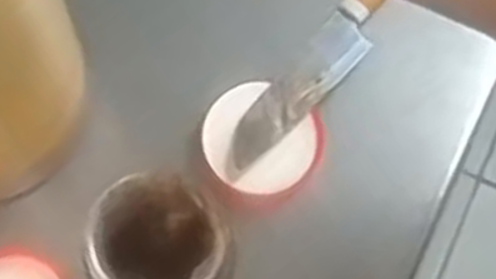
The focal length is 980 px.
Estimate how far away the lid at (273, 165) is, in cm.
50.2
